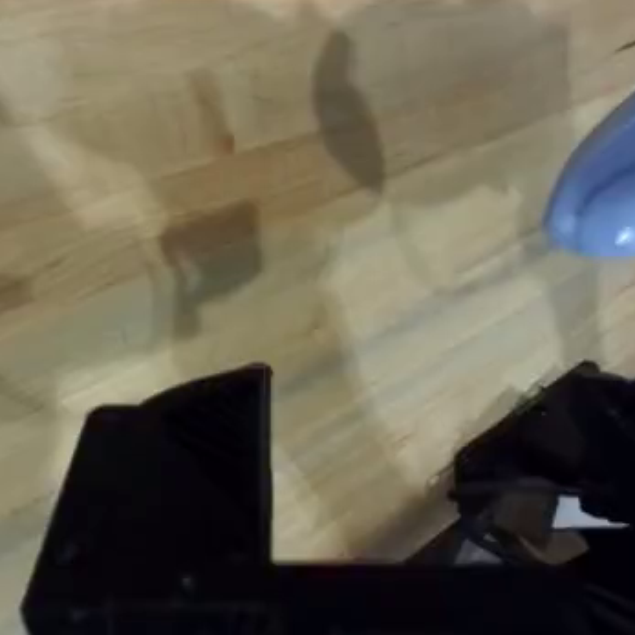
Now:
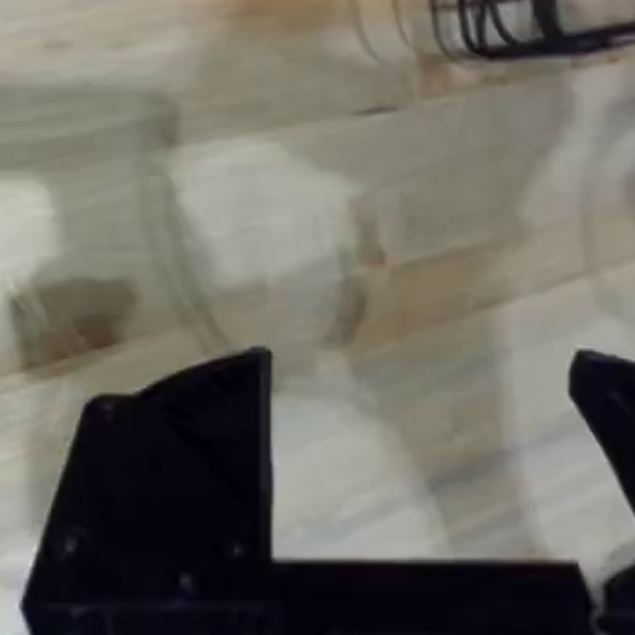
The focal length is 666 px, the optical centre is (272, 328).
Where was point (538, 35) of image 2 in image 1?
out of view
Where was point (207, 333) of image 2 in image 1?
[29, 238]
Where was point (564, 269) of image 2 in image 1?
[417, 154]
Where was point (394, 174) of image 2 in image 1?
[239, 45]
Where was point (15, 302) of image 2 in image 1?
out of view
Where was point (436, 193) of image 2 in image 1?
[286, 67]
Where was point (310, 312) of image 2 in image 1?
[153, 207]
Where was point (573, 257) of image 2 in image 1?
[425, 140]
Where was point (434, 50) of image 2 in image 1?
out of view
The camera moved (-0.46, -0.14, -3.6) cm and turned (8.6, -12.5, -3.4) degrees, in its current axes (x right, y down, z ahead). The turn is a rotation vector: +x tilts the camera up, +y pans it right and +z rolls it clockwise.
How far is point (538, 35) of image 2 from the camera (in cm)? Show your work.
Match in image 1: out of view, so can't triangulate
Depth by eye ≈ 43.4 cm
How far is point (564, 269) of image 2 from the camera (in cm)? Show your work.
Match in image 1: (417, 154)
Lens distortion: small
Without the rotation = (417, 154) rotated by (-8.6, 12.5, 3.4) degrees = (581, 262)
Shift in x = 581 − 564 = 17 px
Pixels from centre = 581 − 272 = 309 px
Depth = (focal length × move right − pixels from centre × move ahead) / shift = (666 × (-0.46) − 309 × (-3.6)) / 17 = (-306.36 − (-1112.4)) / 17 = 806.04 / 17 = 47.4 cm
